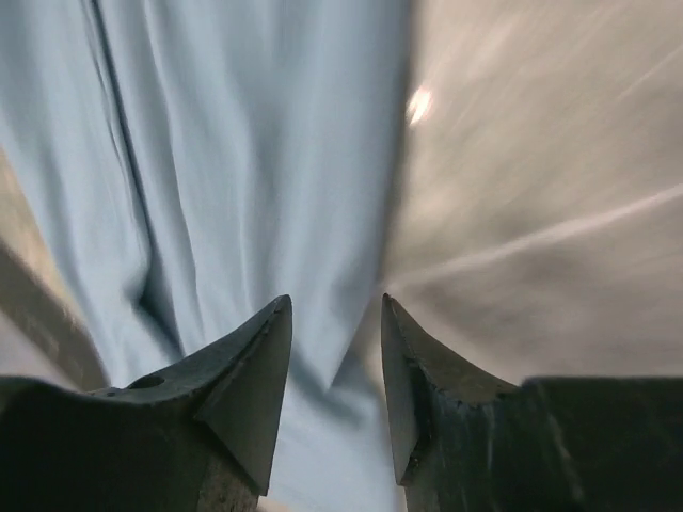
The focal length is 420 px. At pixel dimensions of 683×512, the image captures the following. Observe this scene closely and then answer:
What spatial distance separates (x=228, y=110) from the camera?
0.491 feet

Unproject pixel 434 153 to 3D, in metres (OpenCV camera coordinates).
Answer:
(0.027, -0.032, 0.132)

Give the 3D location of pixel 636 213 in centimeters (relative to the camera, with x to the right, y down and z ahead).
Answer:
(7.8, -1.1, 11.4)

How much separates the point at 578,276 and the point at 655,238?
2.2cm

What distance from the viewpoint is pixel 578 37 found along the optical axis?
0.331 feet

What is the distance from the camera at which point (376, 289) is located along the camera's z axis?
0.173m

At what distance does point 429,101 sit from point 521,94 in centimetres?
2.7

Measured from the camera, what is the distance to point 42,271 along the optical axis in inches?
13.94

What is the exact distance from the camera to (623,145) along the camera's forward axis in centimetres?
10.8

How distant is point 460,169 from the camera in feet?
0.427

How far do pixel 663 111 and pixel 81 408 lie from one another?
0.423ft

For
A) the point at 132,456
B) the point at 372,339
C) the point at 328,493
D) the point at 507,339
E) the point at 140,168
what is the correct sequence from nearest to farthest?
the point at 132,456
the point at 507,339
the point at 372,339
the point at 140,168
the point at 328,493

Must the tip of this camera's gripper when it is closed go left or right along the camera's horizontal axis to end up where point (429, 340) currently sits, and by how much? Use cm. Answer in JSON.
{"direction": "right", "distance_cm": 2.4}

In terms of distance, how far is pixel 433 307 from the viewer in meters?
0.163

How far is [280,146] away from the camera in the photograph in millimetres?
143

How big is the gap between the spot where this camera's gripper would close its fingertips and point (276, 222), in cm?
3.9

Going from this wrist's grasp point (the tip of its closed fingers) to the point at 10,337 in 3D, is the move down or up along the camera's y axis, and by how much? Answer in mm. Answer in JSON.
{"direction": "down", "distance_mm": 81}

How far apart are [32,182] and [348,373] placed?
0.768ft

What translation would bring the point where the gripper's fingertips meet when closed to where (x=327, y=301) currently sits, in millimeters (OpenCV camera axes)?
(-4, 0, 18)

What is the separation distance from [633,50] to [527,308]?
80mm

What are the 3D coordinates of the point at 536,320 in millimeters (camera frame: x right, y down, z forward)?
(64, 23, 143)

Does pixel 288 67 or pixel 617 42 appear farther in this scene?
pixel 288 67

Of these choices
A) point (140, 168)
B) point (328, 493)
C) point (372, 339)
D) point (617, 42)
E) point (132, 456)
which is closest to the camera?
point (132, 456)

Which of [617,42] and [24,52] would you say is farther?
[24,52]

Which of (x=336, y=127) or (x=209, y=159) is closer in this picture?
(x=336, y=127)

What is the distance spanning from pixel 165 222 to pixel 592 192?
0.193 metres

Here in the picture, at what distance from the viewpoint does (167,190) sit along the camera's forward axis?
20.5cm
